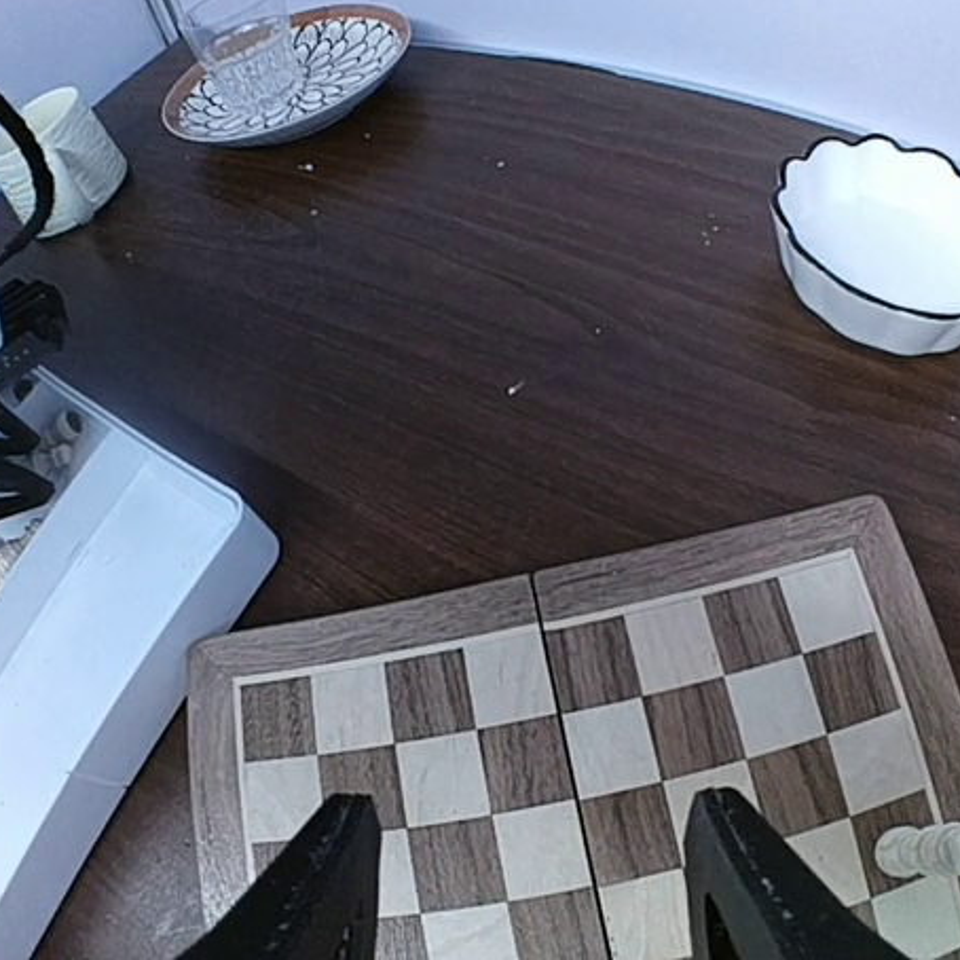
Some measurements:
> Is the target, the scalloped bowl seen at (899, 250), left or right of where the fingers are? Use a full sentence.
For alignment with the scalloped bowl seen at (899, 250), the direction of travel is right.
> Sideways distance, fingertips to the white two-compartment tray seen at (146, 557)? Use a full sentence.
The left/right displacement of the white two-compartment tray relative to the tool tip is 18.2 cm left.
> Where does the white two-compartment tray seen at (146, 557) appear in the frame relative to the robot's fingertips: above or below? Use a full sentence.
The white two-compartment tray seen at (146, 557) appears above the robot's fingertips in the frame.
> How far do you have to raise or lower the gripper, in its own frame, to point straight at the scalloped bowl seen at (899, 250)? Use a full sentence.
In the wrist view, the vertical jog that puts the tool tip in line with the scalloped bowl seen at (899, 250) is 4.7 cm up.
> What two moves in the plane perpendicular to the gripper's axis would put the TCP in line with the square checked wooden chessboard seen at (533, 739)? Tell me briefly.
Move 0.2 cm right and 9.6 cm down.
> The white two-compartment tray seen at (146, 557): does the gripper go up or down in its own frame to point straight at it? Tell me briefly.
It's down in the gripper's frame.
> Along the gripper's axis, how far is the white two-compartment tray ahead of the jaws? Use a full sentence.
To be level with the white two-compartment tray, the gripper must still advance 19.8 cm.
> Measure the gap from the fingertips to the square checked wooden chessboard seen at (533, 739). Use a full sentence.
The straight-line distance between the gripper tips and the square checked wooden chessboard seen at (533, 739) is 14.5 cm.
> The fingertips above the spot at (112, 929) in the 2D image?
Yes.
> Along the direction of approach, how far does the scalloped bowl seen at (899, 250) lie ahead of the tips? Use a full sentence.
Along the gripper's pointing direction, the scalloped bowl seen at (899, 250) lies ahead of the fingertips by 30.2 cm.
